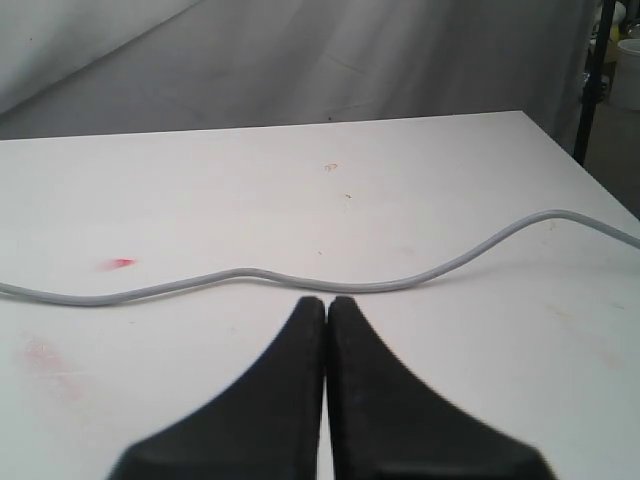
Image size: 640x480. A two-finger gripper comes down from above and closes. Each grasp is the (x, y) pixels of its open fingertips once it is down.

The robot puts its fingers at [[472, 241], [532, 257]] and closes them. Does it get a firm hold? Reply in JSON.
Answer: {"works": true}

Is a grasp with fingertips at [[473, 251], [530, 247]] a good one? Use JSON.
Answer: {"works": false, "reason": "too_narrow"}

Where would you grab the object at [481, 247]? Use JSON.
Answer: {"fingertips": [[479, 235], [509, 270]]}

